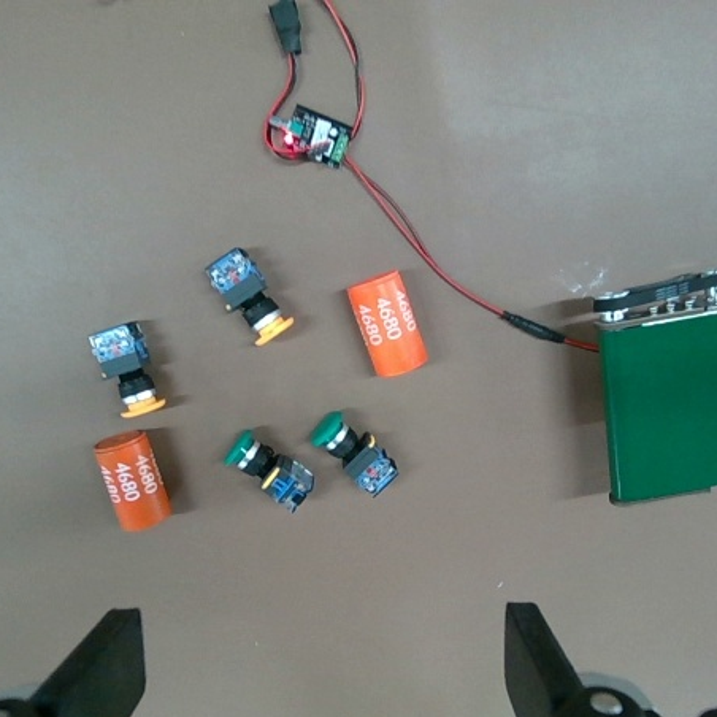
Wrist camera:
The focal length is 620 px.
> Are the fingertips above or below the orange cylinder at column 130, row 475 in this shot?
In the shot, the fingertips are below the orange cylinder at column 130, row 475.
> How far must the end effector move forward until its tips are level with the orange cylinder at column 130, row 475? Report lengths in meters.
0.358 meters or so.
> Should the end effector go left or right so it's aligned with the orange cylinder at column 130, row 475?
The orange cylinder at column 130, row 475? left.
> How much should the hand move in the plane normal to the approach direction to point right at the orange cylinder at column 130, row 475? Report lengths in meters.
You'd move 0.193 meters left and 0.044 meters down.
